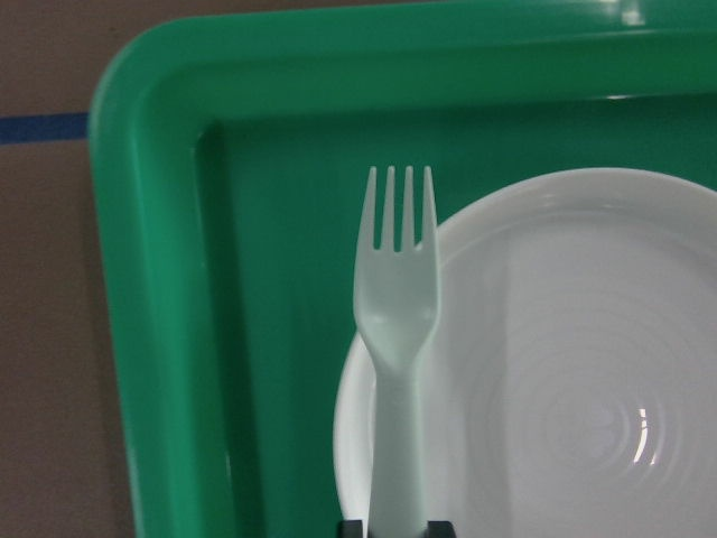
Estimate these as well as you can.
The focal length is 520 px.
If I drew a straight line from pixel column 430, row 407 to pixel column 562, row 471, how long would it be (centimetres)? Use a full sentence.
Measured point to point, pixel column 430, row 407 and pixel column 562, row 471 are 5.4 cm apart.
Is pixel column 223, row 212 nearer to the camera than pixel column 96, row 168, or the other way round? Use a full sentence.
Out of pixel column 96, row 168 and pixel column 223, row 212, closest to the camera is pixel column 96, row 168.
What's the distance from my viewpoint to pixel column 714, row 517 (centimetres)? Use a full sentence.
From where the picture was taken, pixel column 714, row 517 is about 19.0 cm away.
Can you tell how far pixel column 430, row 407 is from the camera (centimetres)? Use a full sentence.
Pixel column 430, row 407 lies at roughly 18.8 cm from the camera.
24 cm: is pixel column 562, row 471 farther than that from the camera? Reply YES or NO.
NO
